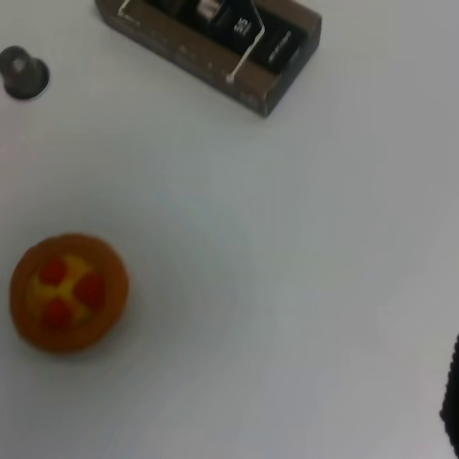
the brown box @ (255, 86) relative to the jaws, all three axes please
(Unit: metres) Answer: 0.031 m to the right; 0.020 m up; 0.273 m forward
